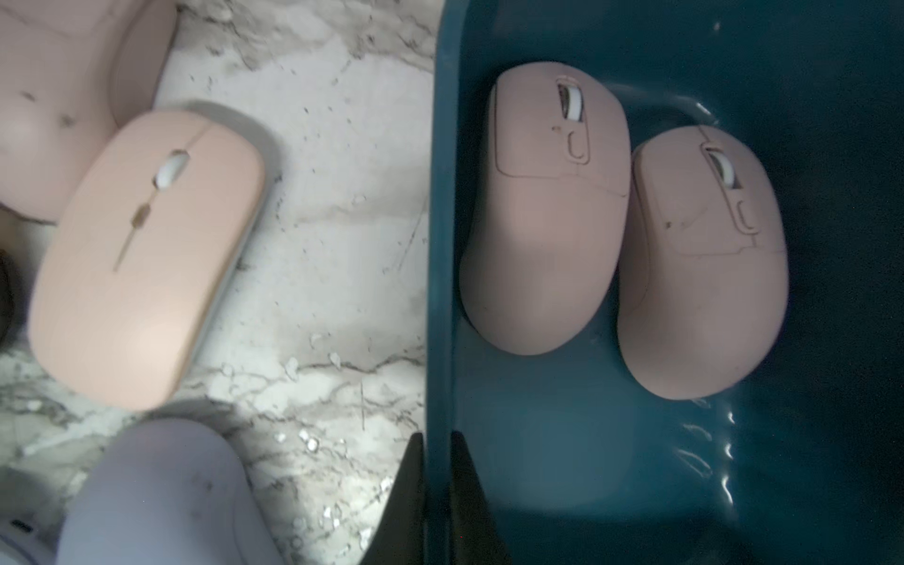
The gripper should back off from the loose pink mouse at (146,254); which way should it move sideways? right
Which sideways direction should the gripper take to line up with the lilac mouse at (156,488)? left
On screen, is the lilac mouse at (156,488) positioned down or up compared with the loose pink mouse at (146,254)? down
